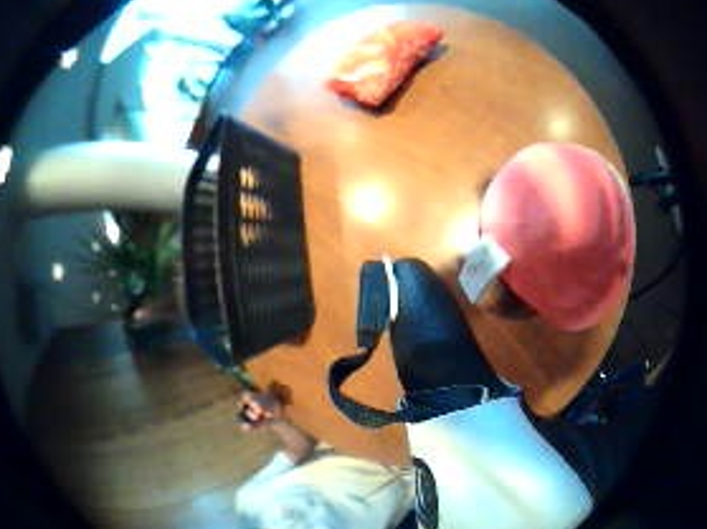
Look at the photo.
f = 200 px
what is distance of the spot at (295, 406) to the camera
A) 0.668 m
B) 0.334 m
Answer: B)
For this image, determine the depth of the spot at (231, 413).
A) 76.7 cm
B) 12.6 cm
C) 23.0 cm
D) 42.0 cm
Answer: A)
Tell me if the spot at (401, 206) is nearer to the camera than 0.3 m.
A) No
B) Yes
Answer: B)
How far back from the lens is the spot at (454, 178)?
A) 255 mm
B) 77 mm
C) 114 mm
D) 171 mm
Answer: D)
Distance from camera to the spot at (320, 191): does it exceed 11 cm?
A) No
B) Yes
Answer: B)
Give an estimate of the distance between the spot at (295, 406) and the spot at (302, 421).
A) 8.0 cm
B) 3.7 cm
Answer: B)
